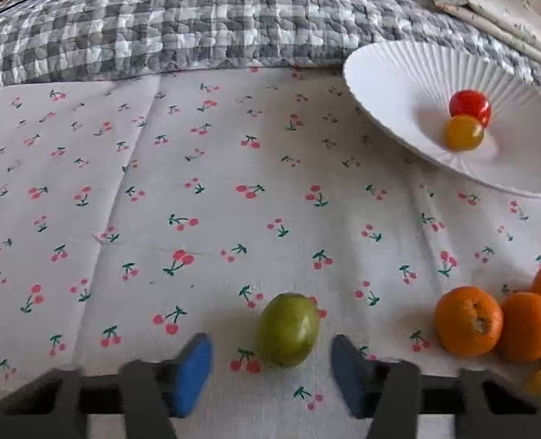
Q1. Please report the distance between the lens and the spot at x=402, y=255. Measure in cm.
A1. approximately 20.9 cm

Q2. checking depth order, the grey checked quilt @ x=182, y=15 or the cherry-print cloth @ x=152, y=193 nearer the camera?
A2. the cherry-print cloth

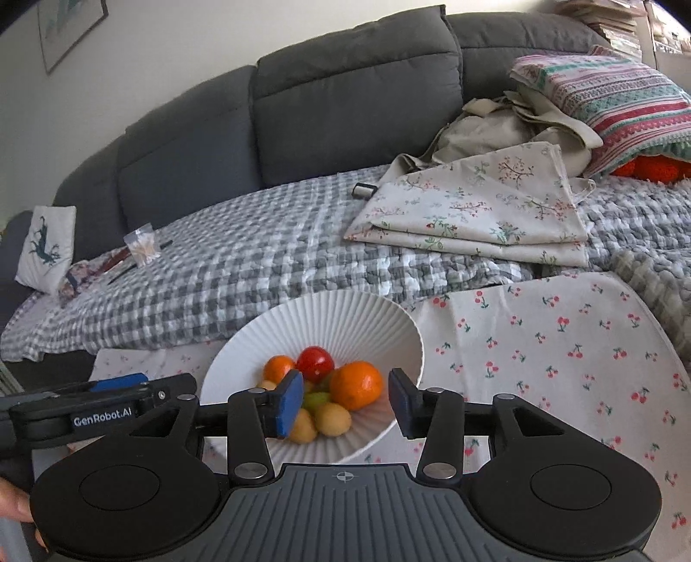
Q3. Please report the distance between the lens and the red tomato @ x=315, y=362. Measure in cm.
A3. approximately 28.9 cm

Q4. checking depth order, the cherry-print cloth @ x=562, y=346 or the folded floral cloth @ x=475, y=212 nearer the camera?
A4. the cherry-print cloth

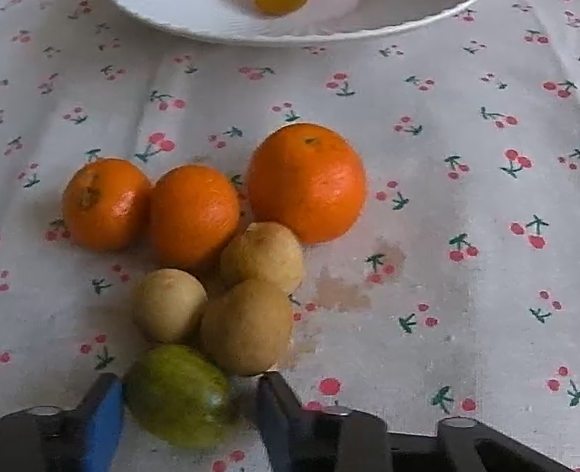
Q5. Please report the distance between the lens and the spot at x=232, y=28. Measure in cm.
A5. approximately 26.9 cm

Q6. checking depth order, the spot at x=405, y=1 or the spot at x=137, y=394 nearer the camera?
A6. the spot at x=137, y=394

